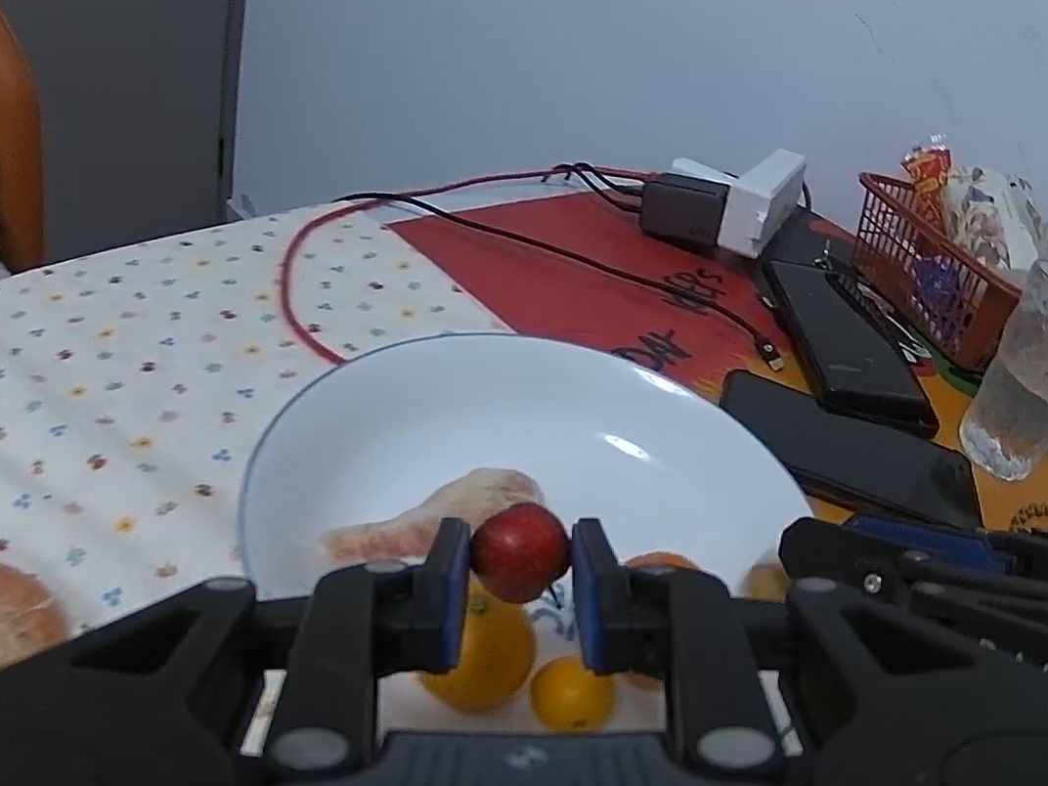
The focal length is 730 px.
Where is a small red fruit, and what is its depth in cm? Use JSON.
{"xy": [519, 546], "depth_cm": 13.7}
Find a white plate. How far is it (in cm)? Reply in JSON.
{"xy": [617, 445], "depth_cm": 30.8}
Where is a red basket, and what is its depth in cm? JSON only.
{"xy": [937, 286], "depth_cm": 51.4}
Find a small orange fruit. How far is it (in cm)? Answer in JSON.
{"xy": [568, 696], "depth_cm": 19.5}
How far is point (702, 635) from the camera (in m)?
0.08
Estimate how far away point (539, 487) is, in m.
0.27
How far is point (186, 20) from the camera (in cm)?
148.8
